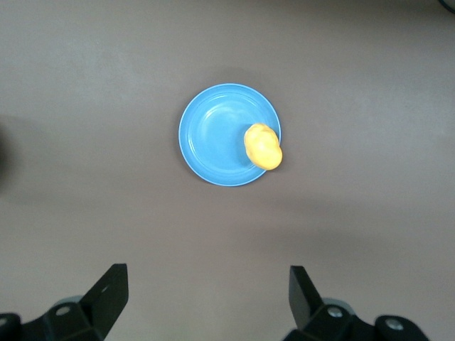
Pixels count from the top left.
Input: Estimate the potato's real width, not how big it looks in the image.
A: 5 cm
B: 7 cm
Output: B
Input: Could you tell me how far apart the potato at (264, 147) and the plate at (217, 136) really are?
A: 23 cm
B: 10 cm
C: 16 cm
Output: B
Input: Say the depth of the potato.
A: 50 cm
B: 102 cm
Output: A
